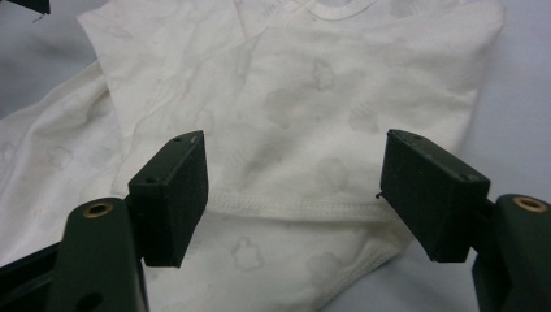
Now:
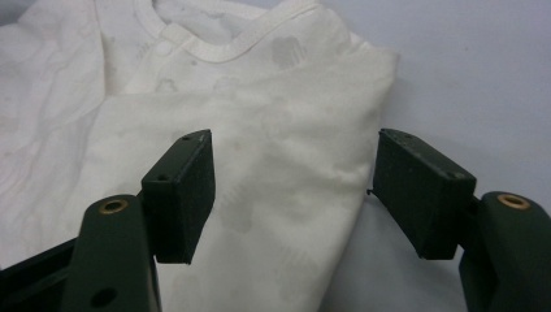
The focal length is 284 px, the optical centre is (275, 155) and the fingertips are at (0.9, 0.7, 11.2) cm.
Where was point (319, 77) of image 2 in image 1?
[435, 23]
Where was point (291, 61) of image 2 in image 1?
[410, 12]
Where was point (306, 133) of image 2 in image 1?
[426, 62]
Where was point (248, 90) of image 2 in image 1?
[374, 32]
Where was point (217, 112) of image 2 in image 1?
[346, 49]
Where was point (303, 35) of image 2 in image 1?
out of view
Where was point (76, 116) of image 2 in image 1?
[224, 49]
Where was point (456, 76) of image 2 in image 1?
out of view
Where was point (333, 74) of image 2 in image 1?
[449, 20]
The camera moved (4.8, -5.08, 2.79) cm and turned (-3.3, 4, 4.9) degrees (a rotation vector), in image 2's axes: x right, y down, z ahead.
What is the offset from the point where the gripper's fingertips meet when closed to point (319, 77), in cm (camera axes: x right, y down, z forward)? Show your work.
In image 1: (435, 23)
Lens distortion: small
Without the rotation = (435, 23) rotated by (3.3, -4, -4.9) degrees = (402, -5)
Shift in x = 402 − 319 = 83 px
Pixels from centre = 402 − 275 = 127 px
Depth = (focal length × move right − pixels from centre × move ahead) ÷ shift = (284 × 4.8 − 127 × 2.79) ÷ 83 = (1363.2 − 354.33) ÷ 83 = 1008.87 ÷ 83 = 12.2 cm
Right of the camera = (x − centre x) × depth ÷ focal length = (319 − 275) × 12.2 ÷ 284 = 1.9 cm
Down from the camera = (y − centre y) × depth ÷ focal length = (77 − 155) × 12.2 ÷ 284 = -3.4 cm
Offset = (right, down, depth) − fingertips = (1.9, -3.4, 12.2) − (0.9, 0.7, 11.2) = (1.0, -4.1, 1.0) cm
Between the fingers? no
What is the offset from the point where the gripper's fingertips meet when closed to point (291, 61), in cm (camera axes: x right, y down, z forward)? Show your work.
In image 1: (410, 12)
Lens distortion: small
Without the rotation = (410, 12) rotated by (3.3, -4, -4.9) degrees = (377, -15)
Shift in x = 377 − 291 = 86 px
Pixels from centre = 377 − 275 = 102 px
Depth = (focal length × move right − pixels from centre × move ahead) ÷ shift = (284 × 4.8 − 102 × 2.79) ÷ 86 = (1363.2 − 284.58) ÷ 86 = 1078.62 ÷ 86 = 12.5 cm
Right of the camera = (x − centre x) × depth ÷ focal length = (291 − 275) × 12.5 ÷ 284 = 0.7 cm
Down from the camera = (y − centre y) × depth ÷ focal length = (61 − 155) × 12.5 ÷ 284 = -4.1 cm
Offset = (right, down, depth) − fingertips = (0.7, -4.1, 12.5) − (0.9, 0.7, 11.2) = (-0.2, -4.8, 1.3) cm
Between the fingers? no
